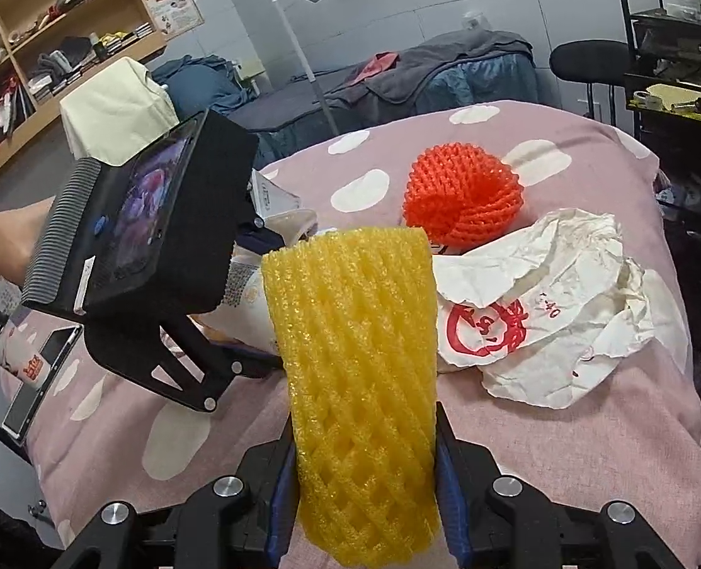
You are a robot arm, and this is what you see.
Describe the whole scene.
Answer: A gripper holds a yellow foam mesh sleeve above a table covered with a pink cloth with pale spots. On the cloth are a red-orange foam mesh piece and crumpled white paper, while a black device with a screen is held at the left. Behind the table are a bed with dark bedding, shelves and a black seat.
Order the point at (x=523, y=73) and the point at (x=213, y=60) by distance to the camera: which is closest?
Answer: point at (x=523, y=73)
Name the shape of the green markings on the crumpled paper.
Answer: The markings are red, roughly a circle with writing.
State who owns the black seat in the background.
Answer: Can't tell from the photo.
